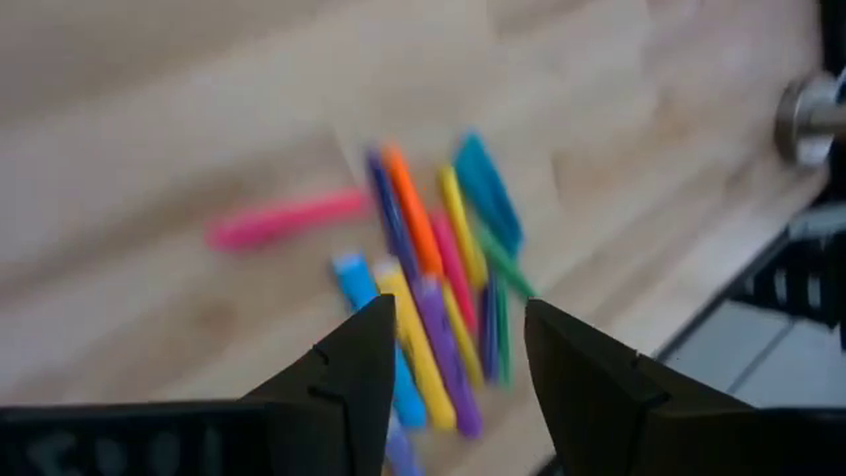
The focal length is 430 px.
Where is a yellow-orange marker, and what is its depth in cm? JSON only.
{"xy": [468, 246], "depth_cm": 27.9}
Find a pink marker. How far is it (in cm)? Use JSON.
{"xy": [444, 237], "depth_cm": 26.9}
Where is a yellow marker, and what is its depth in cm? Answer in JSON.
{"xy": [389, 277], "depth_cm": 24.9}
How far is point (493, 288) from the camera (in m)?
0.294
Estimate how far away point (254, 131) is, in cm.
21.6
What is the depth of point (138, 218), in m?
0.198
